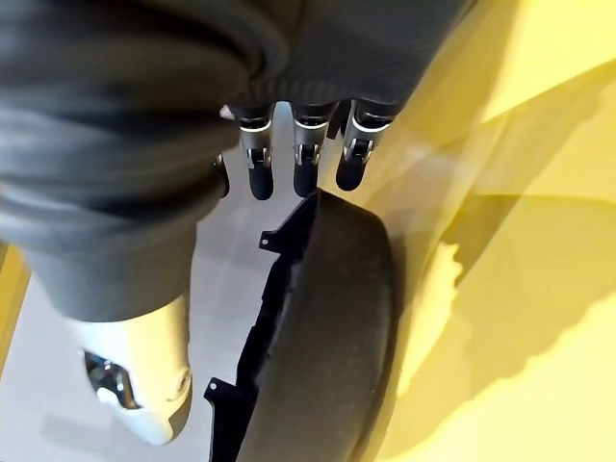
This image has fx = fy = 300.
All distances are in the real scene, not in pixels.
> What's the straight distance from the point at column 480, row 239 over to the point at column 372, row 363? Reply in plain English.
Approximately 6.0 cm.
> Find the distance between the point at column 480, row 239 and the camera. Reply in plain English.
About 11.1 cm from the camera.
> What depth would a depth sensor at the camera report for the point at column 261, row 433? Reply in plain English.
9.6 cm, roughly.
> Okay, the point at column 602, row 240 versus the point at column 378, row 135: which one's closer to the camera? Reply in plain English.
the point at column 602, row 240
